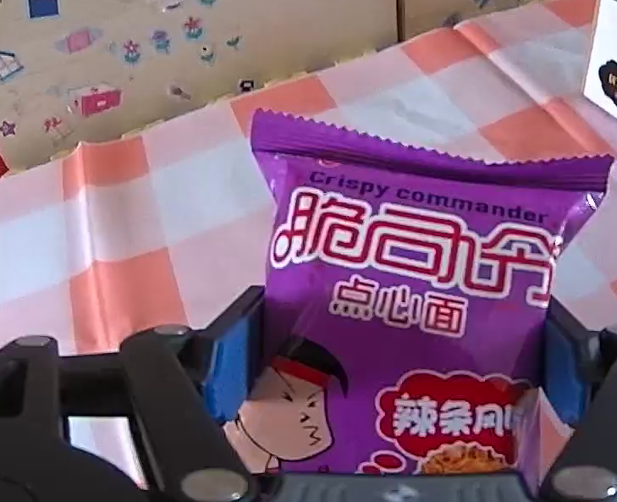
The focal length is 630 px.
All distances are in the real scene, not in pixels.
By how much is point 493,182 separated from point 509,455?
61 mm

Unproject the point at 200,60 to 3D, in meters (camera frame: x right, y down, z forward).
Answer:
(-0.064, -0.107, 0.349)

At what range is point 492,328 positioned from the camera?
121mm

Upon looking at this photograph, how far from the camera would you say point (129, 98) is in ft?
1.153

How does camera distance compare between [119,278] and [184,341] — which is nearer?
[184,341]

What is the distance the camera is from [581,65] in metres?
0.329

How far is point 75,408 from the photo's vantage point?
0.310 ft

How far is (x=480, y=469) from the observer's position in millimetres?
116

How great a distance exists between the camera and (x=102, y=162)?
0.339 meters

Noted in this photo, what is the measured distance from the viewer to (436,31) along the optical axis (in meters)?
0.374

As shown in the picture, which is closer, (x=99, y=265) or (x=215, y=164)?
(x=99, y=265)

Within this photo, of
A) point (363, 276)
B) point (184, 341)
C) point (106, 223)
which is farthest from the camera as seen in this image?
point (106, 223)

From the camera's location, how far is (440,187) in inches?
5.40

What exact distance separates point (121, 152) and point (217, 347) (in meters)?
0.259

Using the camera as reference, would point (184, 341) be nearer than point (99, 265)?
Yes

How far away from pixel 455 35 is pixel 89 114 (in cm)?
23.0

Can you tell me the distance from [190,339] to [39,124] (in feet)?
0.936

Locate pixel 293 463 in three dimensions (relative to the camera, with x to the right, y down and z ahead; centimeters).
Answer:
(-0.4, 4.3, 12.3)

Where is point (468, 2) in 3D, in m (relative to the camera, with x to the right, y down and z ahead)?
(0.102, -0.161, 0.378)

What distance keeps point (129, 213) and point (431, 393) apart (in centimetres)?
22.7

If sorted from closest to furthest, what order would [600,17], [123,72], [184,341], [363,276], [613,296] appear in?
1. [184,341]
2. [363,276]
3. [613,296]
4. [600,17]
5. [123,72]

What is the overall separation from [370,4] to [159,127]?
14.5 cm

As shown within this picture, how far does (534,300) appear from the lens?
0.403 ft
